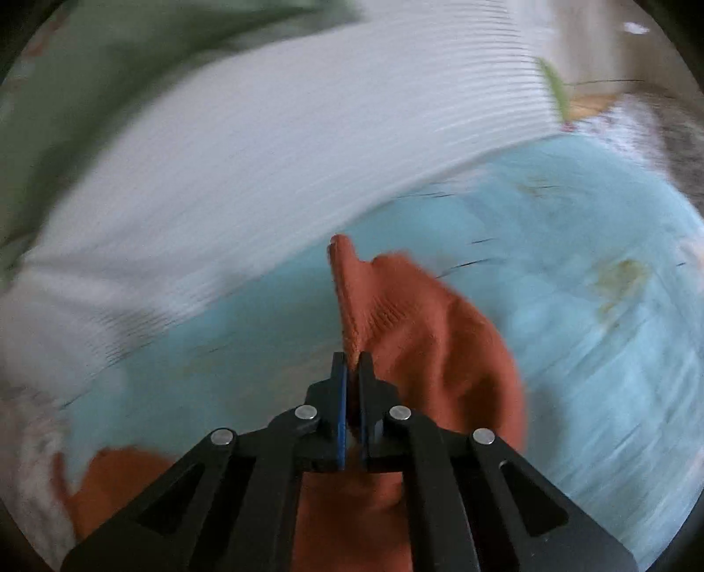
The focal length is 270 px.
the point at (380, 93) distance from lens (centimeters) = 21
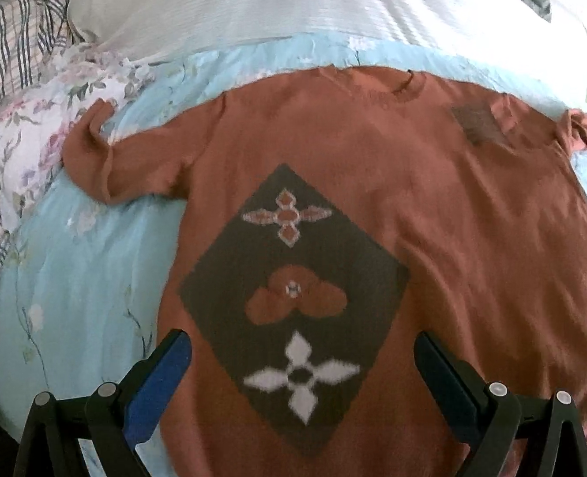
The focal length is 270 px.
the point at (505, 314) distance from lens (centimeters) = 16
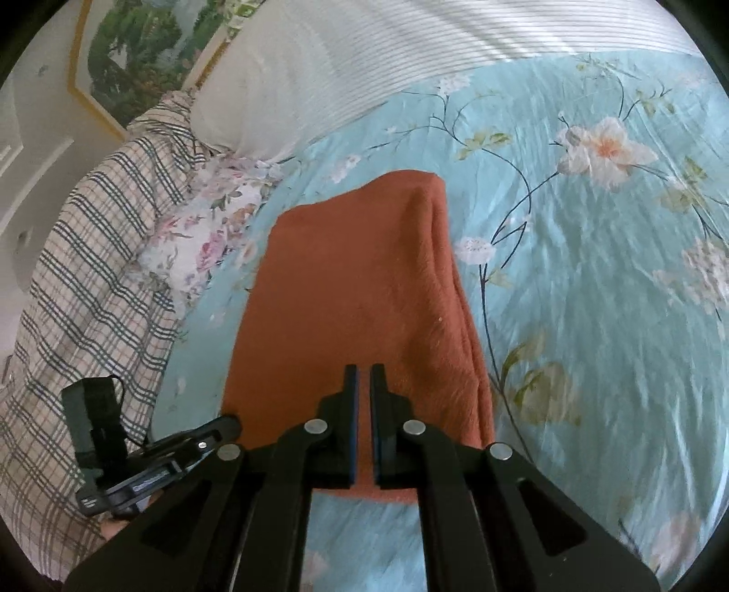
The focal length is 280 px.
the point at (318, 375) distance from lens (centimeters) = 18
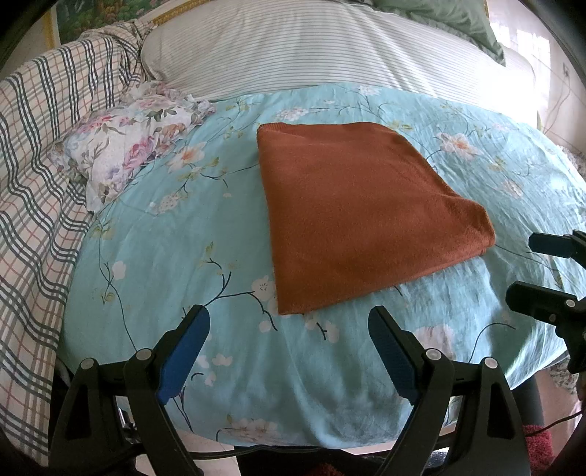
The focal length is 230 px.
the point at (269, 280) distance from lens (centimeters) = 21
